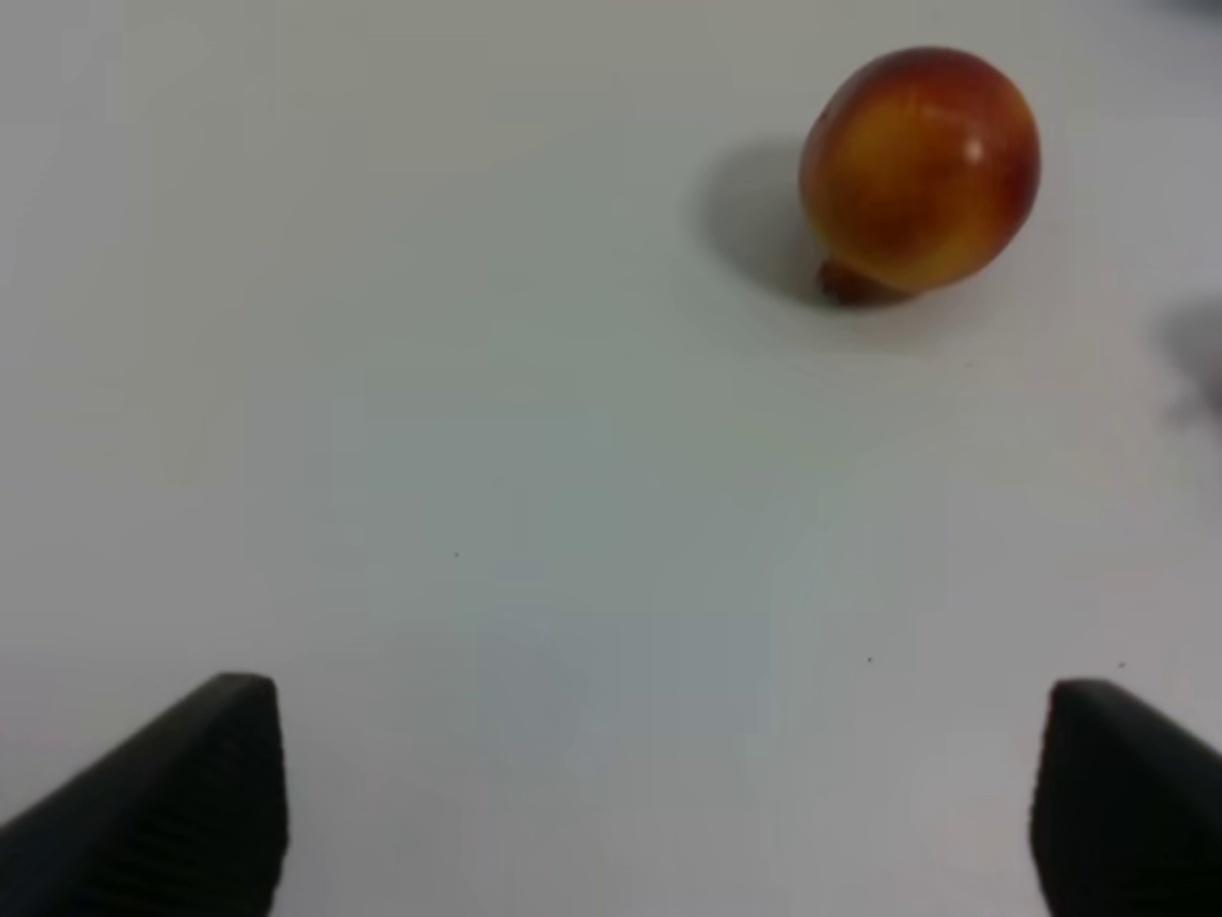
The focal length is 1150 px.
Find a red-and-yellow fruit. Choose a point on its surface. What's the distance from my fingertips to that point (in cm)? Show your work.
Where the fingertips would meet: pixel (653, 747), depth ≈ 12.4 cm
Red-and-yellow fruit: pixel (921, 172), depth ≈ 35.9 cm
Ahead = object depth − fingertip depth = 35.9 − 12.4 = 23.5 cm
Right of the fingertips ≈ 8.9 cm
Down from the fingertips ≈ -12.0 cm
Distance = √(ahead² + right² + down²) = √(23.5² + 8.9² + (-12.0)²) = 27.8 cm
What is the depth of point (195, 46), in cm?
47.2
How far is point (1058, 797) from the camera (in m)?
0.121
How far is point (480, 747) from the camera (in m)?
0.335
